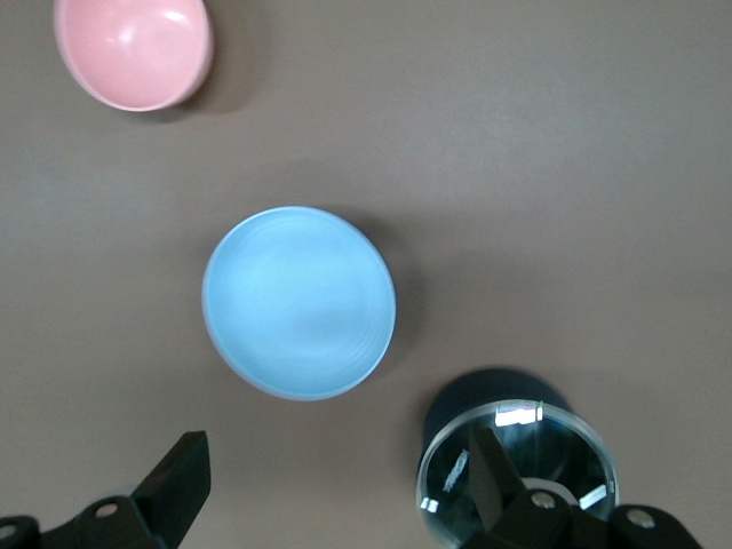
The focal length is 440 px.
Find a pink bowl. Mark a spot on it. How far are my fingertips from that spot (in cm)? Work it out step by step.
Where the fingertips would meet: pixel (339, 437), depth ≈ 16.4 cm
Pink bowl: pixel (135, 52), depth ≈ 42.8 cm
Ahead = object depth - fingertip depth = 42.8 - 16.4 = 26.4 cm
Right of the fingertips ≈ -21.7 cm
Down from the fingertips ≈ -27.9 cm
Straight-line distance = √(ahead² + right² + down²) = √(26.4² + (-21.7)² + (-27.9)²) = 44.1 cm
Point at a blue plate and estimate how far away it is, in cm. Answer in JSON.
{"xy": [300, 302], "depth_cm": 46.5}
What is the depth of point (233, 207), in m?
0.459
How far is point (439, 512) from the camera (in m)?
0.395
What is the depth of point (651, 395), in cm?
44.2
